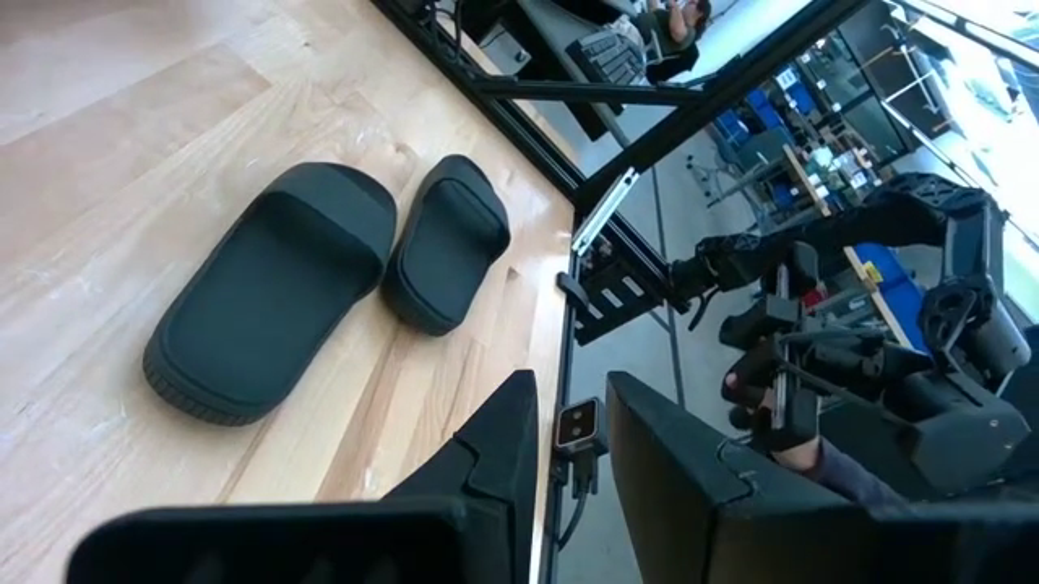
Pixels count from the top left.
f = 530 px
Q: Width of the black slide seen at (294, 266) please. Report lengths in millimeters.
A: Around 83 mm, I'd say.
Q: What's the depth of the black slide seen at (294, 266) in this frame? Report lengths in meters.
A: Maybe 0.333 m.
